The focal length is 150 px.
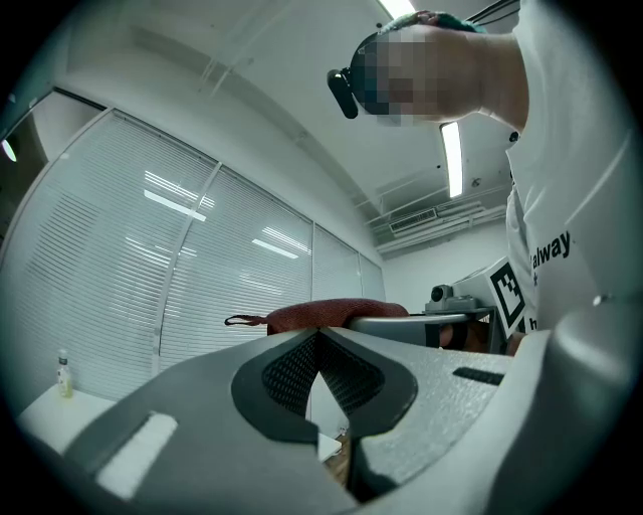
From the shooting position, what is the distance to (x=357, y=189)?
265.7 cm

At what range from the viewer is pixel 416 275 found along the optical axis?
2.873 metres

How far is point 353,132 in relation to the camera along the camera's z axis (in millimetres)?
1640

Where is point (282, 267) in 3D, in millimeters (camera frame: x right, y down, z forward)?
(-317, 96, 1193)

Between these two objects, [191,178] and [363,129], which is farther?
[363,129]

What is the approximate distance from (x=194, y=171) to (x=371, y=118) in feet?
6.469

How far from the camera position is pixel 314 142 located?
1860 mm

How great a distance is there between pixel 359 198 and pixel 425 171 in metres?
1.316

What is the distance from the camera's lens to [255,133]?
126.4 cm

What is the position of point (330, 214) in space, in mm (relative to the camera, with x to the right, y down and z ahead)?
(105, -554, 2031)

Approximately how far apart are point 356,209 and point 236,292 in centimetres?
271.4

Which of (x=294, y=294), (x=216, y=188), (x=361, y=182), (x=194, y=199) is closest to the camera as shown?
(x=194, y=199)

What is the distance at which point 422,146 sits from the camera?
1.724 metres

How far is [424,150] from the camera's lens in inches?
69.84

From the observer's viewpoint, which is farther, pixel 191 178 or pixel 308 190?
pixel 308 190

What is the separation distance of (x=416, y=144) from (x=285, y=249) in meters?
2.347

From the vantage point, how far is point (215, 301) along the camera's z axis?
742 millimetres

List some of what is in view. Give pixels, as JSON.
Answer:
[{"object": "cloth", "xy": [323, 314]}]
